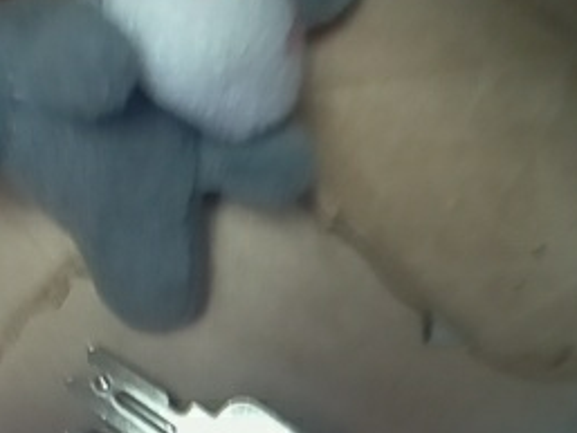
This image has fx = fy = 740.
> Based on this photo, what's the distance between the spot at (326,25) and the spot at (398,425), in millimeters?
73 mm
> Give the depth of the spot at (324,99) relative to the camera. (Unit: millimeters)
137 mm
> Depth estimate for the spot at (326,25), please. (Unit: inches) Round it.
5 in
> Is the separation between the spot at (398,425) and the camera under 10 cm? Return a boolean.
false
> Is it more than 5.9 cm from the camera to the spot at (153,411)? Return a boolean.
true
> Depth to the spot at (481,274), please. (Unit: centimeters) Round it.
14 cm
